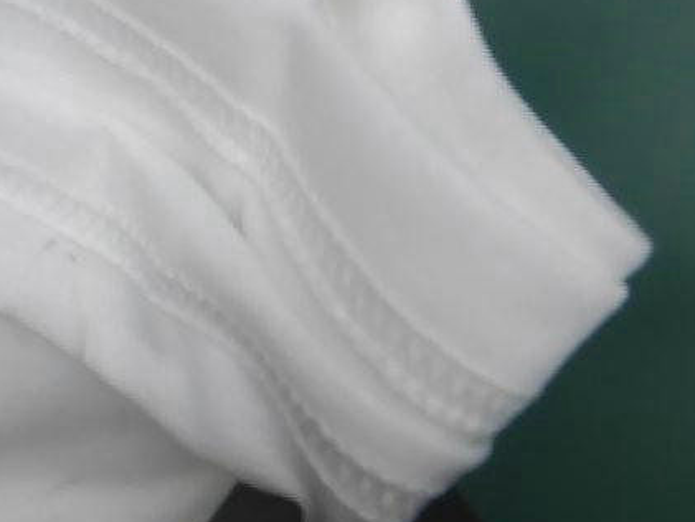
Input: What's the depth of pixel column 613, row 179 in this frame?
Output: The depth is 0.143 m.
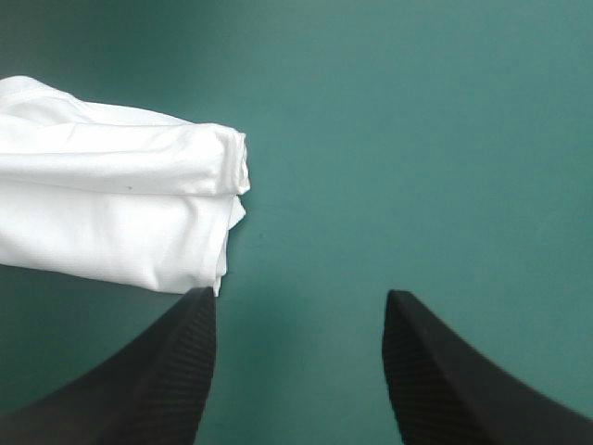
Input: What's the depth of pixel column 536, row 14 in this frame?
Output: The depth is 0.436 m.
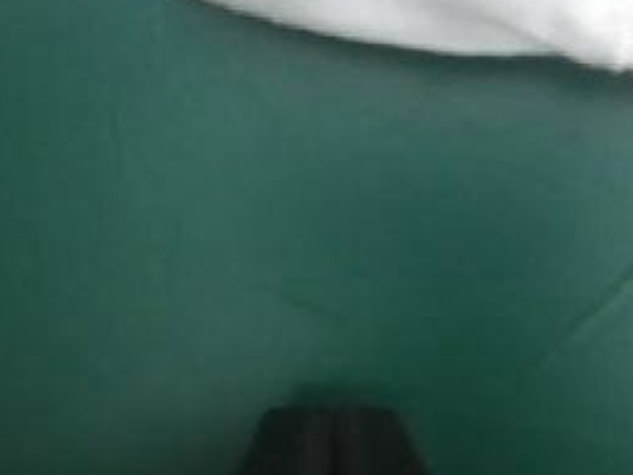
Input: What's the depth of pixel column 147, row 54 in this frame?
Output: The depth is 0.123 m.
